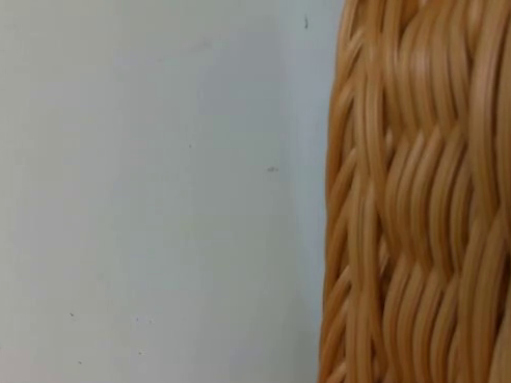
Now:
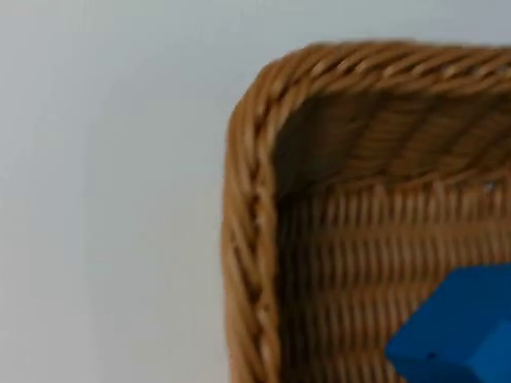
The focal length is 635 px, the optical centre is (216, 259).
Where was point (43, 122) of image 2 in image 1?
out of view
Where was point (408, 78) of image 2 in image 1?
out of view
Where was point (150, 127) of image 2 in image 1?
out of view
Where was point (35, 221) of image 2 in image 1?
out of view
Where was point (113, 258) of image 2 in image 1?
out of view
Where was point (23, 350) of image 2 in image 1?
out of view
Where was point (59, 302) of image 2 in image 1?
out of view
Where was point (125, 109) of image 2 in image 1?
out of view
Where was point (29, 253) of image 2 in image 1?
out of view
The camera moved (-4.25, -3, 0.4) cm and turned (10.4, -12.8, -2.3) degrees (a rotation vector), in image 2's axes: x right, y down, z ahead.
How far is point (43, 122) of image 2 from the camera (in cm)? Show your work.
Match in image 1: out of view, so can't triangulate
Depth by eye ≈ 24.1 cm
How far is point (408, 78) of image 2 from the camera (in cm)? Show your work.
Match in image 1: out of view, so can't triangulate
Depth by eye ≈ 21.6 cm
